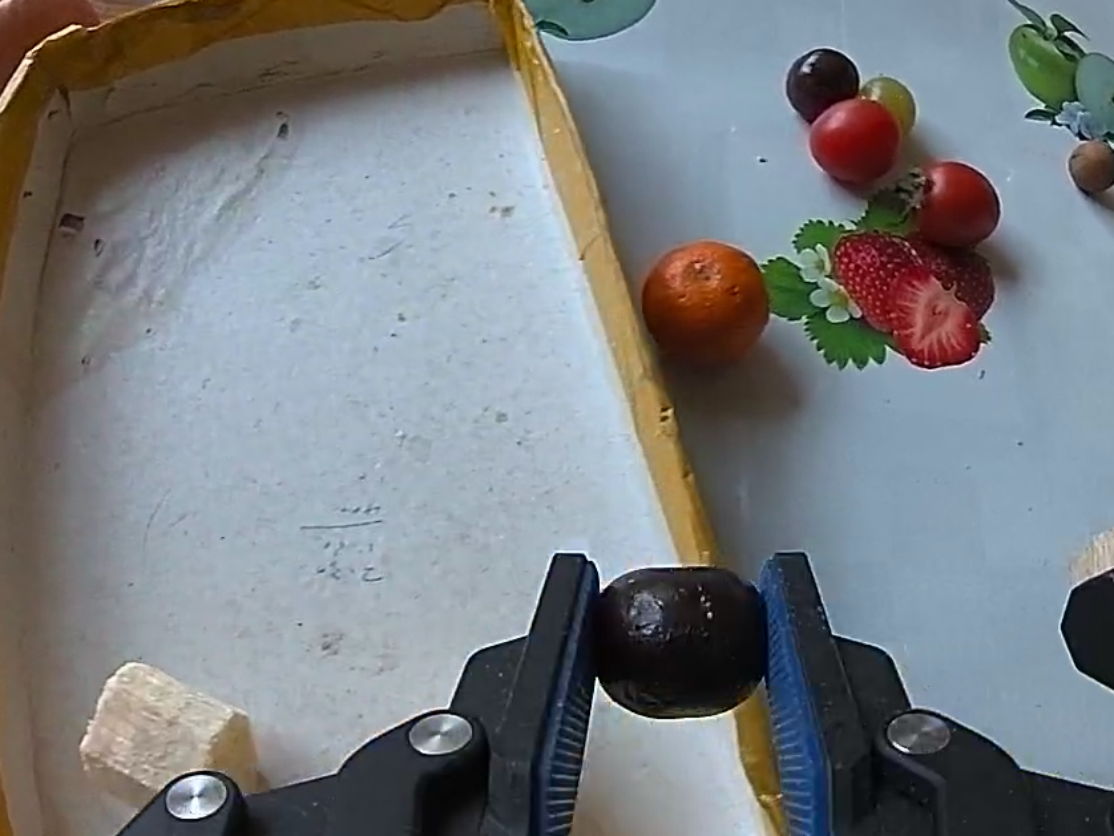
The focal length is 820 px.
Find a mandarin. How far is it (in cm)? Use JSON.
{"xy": [705, 301], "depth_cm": 21.9}
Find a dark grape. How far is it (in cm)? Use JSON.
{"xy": [820, 81], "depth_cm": 28.6}
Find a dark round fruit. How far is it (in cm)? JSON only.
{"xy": [678, 642], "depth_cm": 10.7}
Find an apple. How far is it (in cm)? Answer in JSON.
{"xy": [7, 35], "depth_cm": 20.8}
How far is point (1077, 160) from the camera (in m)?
0.305
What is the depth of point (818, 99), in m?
0.289
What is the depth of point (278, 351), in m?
0.221
